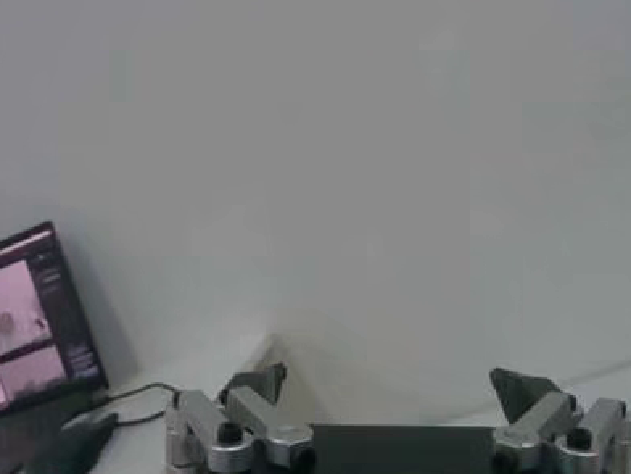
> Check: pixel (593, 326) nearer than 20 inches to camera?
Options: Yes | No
No
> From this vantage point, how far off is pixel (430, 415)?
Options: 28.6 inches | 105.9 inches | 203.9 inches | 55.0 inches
28.6 inches
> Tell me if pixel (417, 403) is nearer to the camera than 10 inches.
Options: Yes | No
No
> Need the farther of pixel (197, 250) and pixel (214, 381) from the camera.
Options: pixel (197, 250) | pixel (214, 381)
pixel (197, 250)
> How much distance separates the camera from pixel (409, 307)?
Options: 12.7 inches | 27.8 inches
27.8 inches
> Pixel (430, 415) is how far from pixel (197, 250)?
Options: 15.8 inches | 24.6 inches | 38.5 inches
15.8 inches
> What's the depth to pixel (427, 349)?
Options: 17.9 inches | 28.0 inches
28.0 inches
